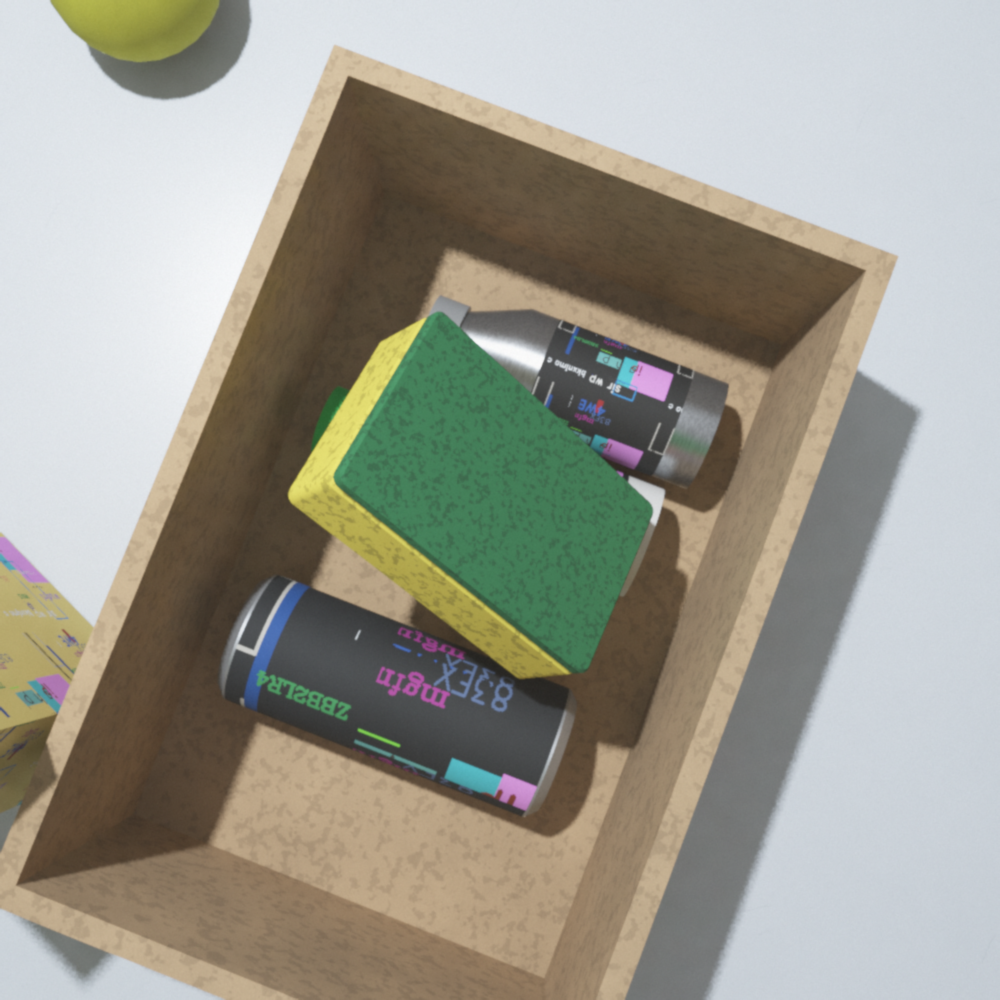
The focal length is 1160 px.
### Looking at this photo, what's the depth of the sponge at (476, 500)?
around 371 mm

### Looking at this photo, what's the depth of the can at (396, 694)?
around 434 mm

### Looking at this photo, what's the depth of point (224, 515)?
around 445 mm

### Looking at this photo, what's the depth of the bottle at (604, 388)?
around 450 mm

